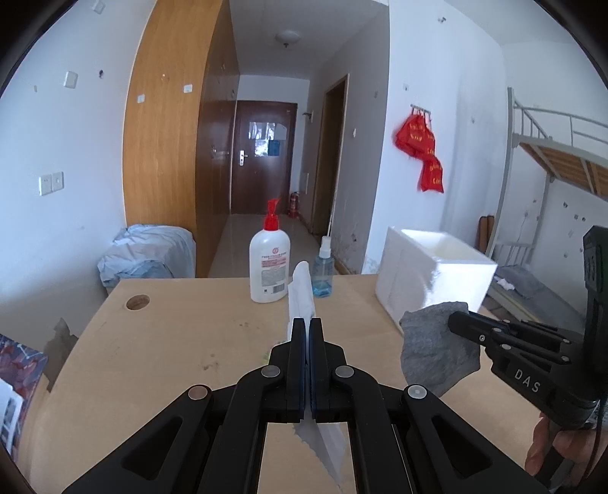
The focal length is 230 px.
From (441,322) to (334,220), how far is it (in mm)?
2287

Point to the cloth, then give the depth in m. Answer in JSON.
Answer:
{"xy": [433, 350], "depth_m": 0.167}

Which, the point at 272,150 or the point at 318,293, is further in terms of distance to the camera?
the point at 272,150

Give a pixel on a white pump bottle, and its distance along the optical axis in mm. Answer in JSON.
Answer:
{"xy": [268, 266], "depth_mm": 422}

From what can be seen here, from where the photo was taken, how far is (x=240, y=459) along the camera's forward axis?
40mm

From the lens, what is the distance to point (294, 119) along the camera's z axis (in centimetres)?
343.9

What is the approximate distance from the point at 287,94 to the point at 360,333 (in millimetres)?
4161

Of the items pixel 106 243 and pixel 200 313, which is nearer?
pixel 200 313

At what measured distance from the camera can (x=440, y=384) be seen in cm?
15.9

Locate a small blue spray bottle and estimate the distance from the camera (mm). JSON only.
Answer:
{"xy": [323, 272], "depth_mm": 478}

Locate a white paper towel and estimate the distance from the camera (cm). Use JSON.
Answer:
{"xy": [301, 293], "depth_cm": 14.2}

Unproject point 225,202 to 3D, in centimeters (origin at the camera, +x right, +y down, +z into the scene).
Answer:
(-119.0, -91.7, 325.2)

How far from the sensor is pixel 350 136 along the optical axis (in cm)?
190.5

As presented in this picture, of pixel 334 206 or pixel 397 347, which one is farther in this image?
pixel 334 206

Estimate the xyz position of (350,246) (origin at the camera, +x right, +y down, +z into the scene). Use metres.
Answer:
(0.397, -0.158, 2.026)

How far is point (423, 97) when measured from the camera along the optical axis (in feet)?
4.213

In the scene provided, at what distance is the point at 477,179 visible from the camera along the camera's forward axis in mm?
1696

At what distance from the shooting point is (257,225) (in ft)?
11.154

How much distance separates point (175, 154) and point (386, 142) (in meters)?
1.448

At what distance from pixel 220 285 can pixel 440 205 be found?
191.0 cm

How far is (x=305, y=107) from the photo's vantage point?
337.8 centimetres
